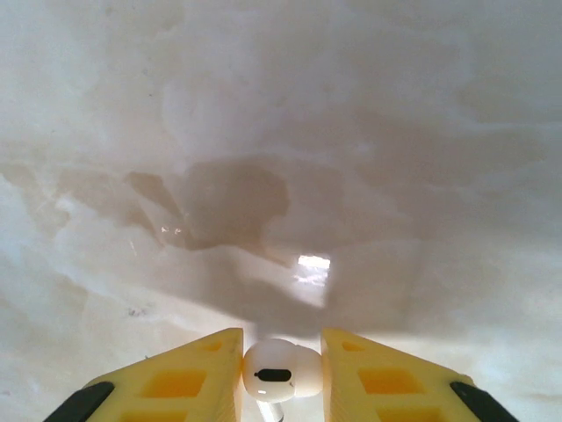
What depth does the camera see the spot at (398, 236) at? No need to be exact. 0.08 m
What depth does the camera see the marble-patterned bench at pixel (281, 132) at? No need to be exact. 0.07 m
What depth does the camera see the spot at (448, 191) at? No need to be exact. 0.08 m
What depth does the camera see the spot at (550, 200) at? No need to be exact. 0.07 m
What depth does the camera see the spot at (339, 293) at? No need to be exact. 0.09 m
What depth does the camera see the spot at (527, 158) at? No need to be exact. 0.07 m
